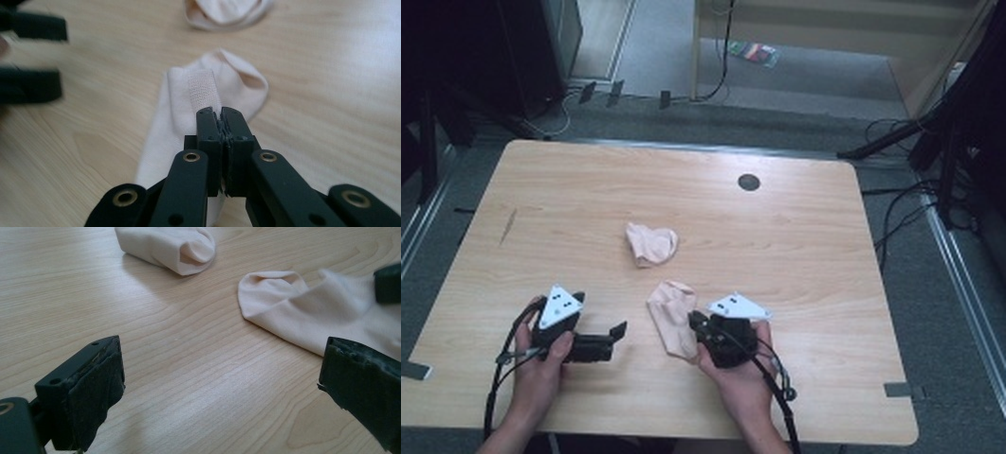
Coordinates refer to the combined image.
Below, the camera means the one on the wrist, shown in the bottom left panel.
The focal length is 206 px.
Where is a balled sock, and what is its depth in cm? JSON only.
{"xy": [170, 245], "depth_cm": 17.4}
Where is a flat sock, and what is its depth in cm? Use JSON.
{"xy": [302, 312], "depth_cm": 16.4}
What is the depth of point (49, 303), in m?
0.16
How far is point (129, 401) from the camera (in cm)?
12.1
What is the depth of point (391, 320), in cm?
14.8
